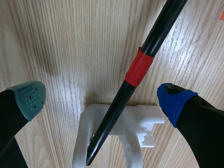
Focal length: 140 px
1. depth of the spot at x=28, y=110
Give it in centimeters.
9.0
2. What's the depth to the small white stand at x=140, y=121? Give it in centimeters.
13.7
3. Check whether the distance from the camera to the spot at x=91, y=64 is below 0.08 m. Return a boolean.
false
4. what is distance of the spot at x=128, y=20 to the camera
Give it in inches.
4.2
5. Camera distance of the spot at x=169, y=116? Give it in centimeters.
9.2
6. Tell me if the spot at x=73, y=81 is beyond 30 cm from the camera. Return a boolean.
false
